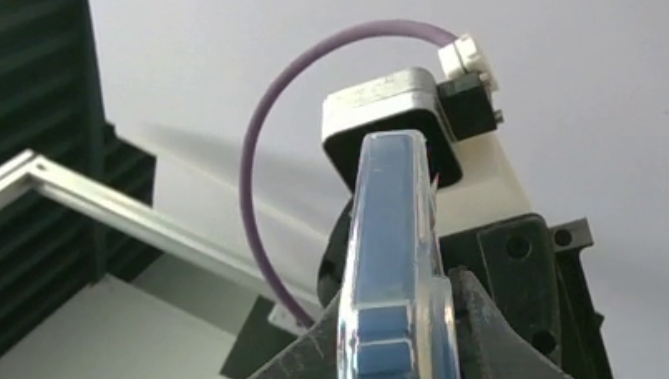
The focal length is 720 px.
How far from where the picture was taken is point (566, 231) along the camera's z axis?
0.248 metres

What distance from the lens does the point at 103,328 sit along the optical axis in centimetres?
335.4

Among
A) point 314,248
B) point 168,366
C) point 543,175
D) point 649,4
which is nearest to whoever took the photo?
point 649,4

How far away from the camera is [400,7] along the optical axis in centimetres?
71.2

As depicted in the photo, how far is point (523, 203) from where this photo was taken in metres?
0.255

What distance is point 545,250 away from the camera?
0.755ft

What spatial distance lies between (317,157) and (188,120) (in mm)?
208

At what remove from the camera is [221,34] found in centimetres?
87.5

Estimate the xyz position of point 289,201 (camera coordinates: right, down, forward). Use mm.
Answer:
(-58, 17, 993)

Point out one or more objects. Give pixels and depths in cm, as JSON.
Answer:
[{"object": "phone", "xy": [390, 271], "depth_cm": 9.7}]

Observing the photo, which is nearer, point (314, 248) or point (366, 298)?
point (366, 298)

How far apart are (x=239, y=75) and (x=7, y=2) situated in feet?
6.396

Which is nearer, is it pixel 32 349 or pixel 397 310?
pixel 397 310

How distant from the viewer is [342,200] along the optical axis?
3.046 feet

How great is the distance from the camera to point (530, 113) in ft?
2.272

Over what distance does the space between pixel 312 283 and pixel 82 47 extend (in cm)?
226.1

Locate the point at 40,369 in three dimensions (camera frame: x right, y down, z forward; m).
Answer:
(-1.220, 0.756, 3.172)

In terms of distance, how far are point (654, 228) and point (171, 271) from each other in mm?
3302
